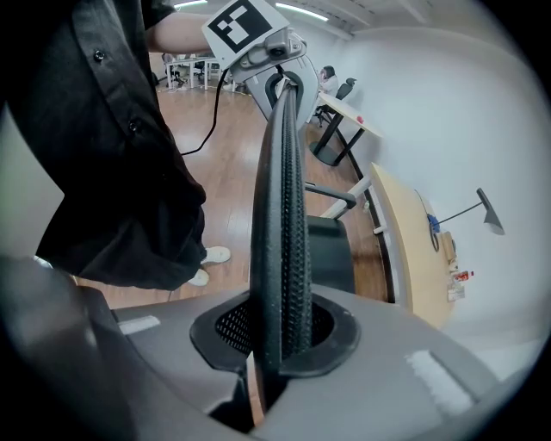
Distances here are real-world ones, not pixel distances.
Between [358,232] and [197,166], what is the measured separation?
6.476ft

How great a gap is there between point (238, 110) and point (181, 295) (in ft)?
8.923

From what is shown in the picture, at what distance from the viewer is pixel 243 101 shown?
2136 millimetres

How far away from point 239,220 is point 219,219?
0.167 meters

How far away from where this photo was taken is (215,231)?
0.987m

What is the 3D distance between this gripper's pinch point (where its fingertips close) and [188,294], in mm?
1023

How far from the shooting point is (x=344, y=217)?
1.468m

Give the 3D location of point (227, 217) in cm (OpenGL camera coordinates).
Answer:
(-42.7, -0.9, -106.2)

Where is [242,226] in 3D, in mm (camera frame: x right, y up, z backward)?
(-299, -88, -1065)

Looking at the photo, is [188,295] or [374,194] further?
[374,194]

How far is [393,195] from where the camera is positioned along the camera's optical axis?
0.547m

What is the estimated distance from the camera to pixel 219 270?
0.873 m

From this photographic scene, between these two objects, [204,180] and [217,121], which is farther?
[217,121]

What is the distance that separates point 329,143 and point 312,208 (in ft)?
5.492

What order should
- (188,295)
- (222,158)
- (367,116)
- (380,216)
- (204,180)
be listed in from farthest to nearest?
(367,116) → (380,216) → (222,158) → (204,180) → (188,295)

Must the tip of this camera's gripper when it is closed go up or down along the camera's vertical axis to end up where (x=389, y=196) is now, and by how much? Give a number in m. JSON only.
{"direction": "up", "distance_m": 0.150}

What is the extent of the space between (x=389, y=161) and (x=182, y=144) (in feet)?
8.848

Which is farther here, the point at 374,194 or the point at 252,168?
the point at 374,194

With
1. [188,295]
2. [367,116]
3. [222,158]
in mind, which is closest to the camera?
[188,295]

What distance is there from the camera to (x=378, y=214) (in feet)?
5.022

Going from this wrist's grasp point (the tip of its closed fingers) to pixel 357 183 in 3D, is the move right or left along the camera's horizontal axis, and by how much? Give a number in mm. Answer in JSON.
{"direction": "right", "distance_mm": 540}

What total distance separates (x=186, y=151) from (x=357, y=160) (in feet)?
8.541

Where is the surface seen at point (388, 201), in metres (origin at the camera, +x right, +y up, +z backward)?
(0.536, 0.070, -0.515)

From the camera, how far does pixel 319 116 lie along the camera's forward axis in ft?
8.158

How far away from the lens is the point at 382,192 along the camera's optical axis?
1.828 ft

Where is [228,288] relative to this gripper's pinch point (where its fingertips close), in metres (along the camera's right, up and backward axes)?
(-0.351, -0.467, -0.732)

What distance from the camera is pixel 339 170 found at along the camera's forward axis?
186.4 cm
